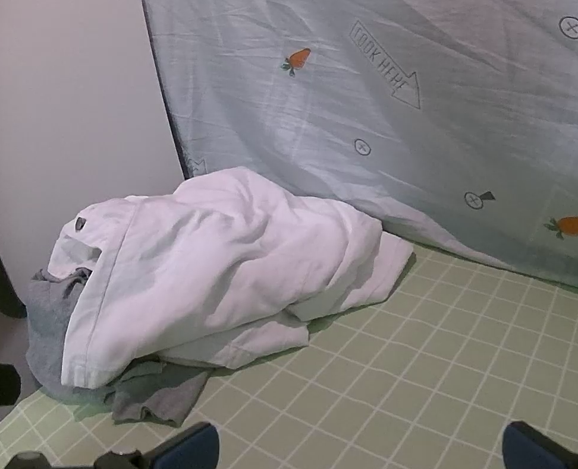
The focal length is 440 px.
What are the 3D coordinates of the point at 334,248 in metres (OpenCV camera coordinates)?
(0.055, 0.017, 0.533)

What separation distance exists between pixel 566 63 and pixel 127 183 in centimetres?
68.7

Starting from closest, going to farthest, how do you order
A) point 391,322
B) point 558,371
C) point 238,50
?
1. point 558,371
2. point 391,322
3. point 238,50

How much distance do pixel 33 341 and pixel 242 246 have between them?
0.942ft

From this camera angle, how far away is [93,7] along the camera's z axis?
2.136 feet

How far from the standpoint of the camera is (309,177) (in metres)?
0.712

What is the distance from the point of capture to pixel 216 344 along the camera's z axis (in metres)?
0.459

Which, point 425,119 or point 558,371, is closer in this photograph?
point 558,371

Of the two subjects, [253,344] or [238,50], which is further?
[238,50]

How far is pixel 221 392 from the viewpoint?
16.59 inches

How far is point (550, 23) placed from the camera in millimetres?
381

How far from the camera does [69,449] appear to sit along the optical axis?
0.369 meters

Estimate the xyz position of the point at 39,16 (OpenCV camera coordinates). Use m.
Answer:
(-0.421, -0.375, 0.583)

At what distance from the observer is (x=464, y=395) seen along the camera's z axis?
370 mm

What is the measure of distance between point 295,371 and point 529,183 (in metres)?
0.349

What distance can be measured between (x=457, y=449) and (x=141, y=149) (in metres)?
0.693

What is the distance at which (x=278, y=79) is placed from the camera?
68.2 centimetres

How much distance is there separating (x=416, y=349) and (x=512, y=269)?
0.212 metres

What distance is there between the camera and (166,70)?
2.526 feet

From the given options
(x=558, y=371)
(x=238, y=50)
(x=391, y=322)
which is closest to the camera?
(x=558, y=371)

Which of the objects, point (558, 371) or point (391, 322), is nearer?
point (558, 371)

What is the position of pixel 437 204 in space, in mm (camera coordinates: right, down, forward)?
(204, -46, 591)

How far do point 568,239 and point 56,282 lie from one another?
619 mm
